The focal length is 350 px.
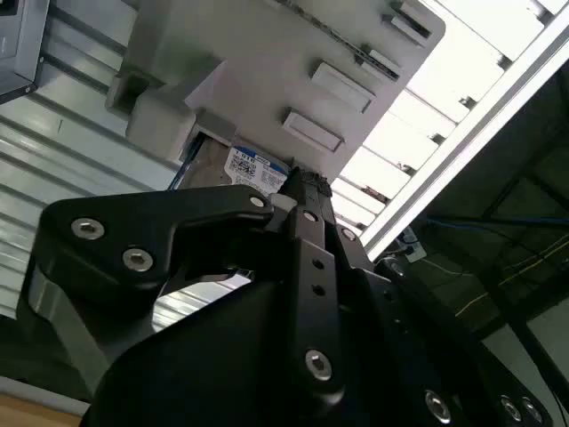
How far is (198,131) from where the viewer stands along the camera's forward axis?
11.34 inches

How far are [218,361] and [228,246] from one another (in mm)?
45

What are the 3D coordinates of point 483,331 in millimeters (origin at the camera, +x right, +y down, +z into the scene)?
(950, 566, 1657)

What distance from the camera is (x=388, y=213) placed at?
380 mm

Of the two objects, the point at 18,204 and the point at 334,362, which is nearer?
the point at 334,362

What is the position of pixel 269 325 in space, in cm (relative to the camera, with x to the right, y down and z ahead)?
(-0.3, 2.5, 7.9)

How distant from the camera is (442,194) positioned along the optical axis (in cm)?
127.9

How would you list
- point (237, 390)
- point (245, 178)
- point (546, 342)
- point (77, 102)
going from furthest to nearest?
point (546, 342), point (77, 102), point (245, 178), point (237, 390)

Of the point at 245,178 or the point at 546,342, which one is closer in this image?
the point at 245,178

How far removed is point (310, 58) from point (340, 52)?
0.025 m

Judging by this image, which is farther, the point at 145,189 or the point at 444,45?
the point at 145,189

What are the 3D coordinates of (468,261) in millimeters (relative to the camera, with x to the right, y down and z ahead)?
(756, 203, 1424)

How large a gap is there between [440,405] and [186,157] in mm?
269

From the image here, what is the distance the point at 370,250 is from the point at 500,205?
3.639 ft

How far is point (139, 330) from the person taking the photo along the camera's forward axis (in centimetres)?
6.9

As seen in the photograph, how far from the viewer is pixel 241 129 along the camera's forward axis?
1.058 ft

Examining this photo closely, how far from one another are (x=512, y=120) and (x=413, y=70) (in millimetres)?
1066

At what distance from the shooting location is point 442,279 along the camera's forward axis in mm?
1514

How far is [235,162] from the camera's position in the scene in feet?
0.927

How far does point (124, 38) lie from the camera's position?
0.954ft

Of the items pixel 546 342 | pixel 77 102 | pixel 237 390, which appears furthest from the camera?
pixel 546 342

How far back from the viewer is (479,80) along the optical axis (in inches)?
11.98

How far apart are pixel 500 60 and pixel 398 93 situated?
8.8 cm
